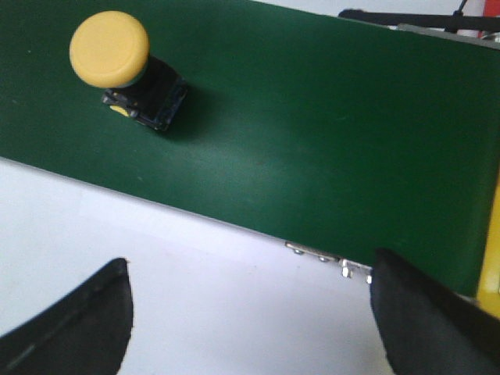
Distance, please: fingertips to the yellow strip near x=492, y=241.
7.2 in.
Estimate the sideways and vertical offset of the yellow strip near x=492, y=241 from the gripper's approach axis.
Right: 5.6 in; down: 1.8 in.
